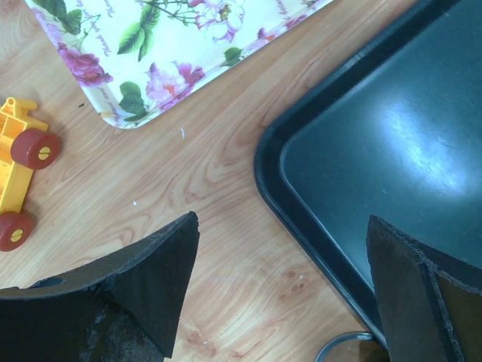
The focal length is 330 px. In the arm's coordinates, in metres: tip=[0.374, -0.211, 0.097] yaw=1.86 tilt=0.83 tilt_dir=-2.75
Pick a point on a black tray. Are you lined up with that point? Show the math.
Black tray: pixel (404, 143)
Going straight down, the gripper lands at: (293, 202)
Gap right in the picture ~ 0.075 m
Gap up in the picture ~ 0.041 m
Picture right, in the arm's axes = (cos(yaw), sin(yaw)) = (cos(1.86), sin(1.86)) = (-0.285, 0.958)
Picture up, in the arm's axes = (-sin(yaw), cos(yaw)) = (-0.958, -0.285)
Move = gap right * picture right + gap up * picture up = 0.075 * (-0.285, 0.958) + 0.041 * (-0.958, -0.285) = (-0.061, 0.060) m
Goal = tip + move = (0.374, -0.211) + (-0.061, 0.060) = (0.313, -0.151) m
Distance to move = sqrt((-0.061)**2 + 0.060**2) = 0.086 m
Lined up (within 0.02 m)? 0.086 >= 0.02, so no
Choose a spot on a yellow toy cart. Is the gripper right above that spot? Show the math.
Yellow toy cart: pixel (16, 148)
Going straight down, the gripper lands at: (293, 202)
Gap right in the picture ~ -0.178 m
Gap up in the picture ~ 0.033 m
Picture right, in the arm's axes = (cos(yaw), sin(yaw)) = (cos(1.86), sin(1.86)) = (-0.285, 0.958)
Picture up, in the arm's axes = (-sin(yaw), cos(yaw)) = (-0.958, -0.285)
Move = gap right * picture right + gap up * picture up = -0.178 * (-0.285, 0.958) + 0.033 * (-0.958, -0.285) = (0.019, -0.180) m
Goal = tip + move = (0.374, -0.211) + (0.019, -0.180) = (0.393, -0.391) m
Distance to move = sqrt(0.019**2 + (-0.180)**2) = 0.181 m
Lined up (within 0.02 m)? 0.181 >= 0.02, so no
